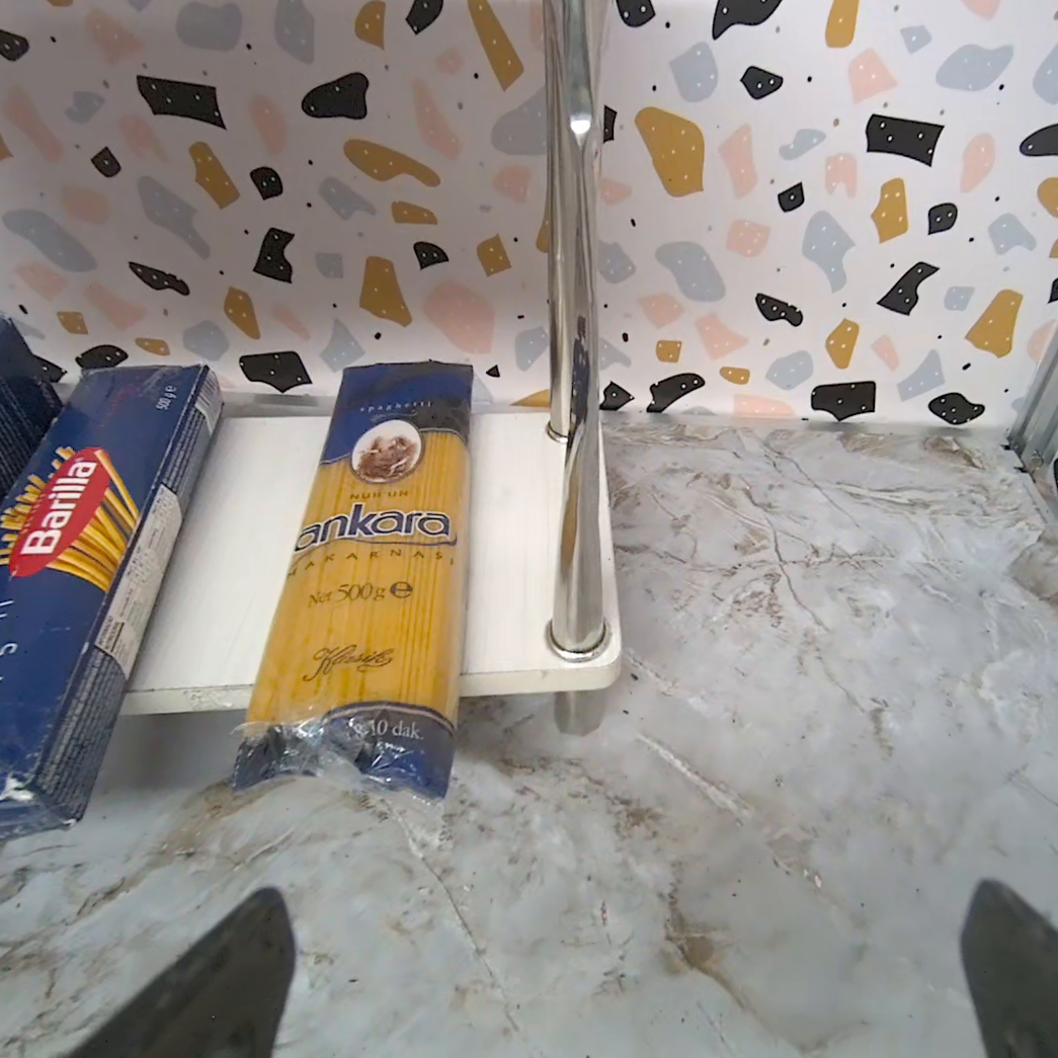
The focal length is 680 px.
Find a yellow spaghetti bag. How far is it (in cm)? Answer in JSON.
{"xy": [356, 690], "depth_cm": 26.5}
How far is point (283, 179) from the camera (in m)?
0.501
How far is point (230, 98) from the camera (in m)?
0.469
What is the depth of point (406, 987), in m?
0.274
